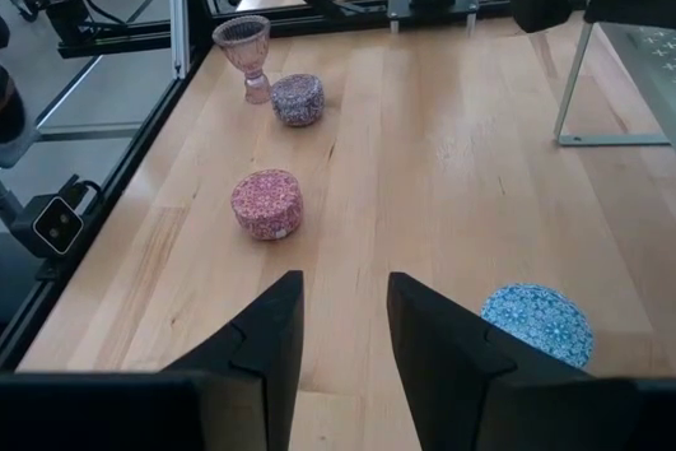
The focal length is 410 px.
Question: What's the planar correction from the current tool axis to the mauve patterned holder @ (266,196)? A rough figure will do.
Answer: Go 5 centimeters to the left and 5 centimeters down.

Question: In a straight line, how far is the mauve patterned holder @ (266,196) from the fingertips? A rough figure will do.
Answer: Looks like 26 centimeters.

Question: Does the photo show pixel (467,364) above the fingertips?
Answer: No.

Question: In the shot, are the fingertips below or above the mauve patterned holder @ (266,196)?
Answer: In the shot, the fingertips are below the mauve patterned holder @ (266,196).

